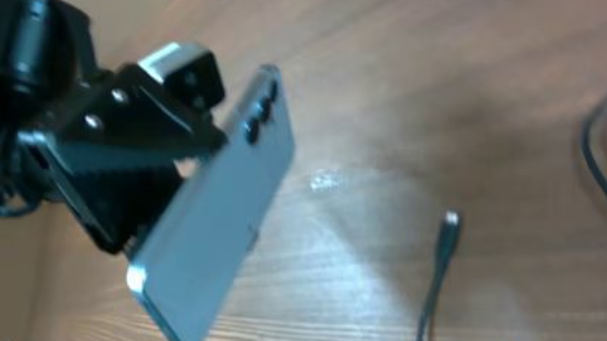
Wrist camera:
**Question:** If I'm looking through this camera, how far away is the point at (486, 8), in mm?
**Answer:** about 383 mm

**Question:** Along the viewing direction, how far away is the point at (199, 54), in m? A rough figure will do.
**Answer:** about 0.31 m

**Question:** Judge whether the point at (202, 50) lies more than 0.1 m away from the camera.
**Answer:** yes

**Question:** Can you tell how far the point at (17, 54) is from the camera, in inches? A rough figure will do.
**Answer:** about 11 in

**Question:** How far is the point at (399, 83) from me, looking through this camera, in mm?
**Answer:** about 420 mm

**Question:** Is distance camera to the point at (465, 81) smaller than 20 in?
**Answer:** yes

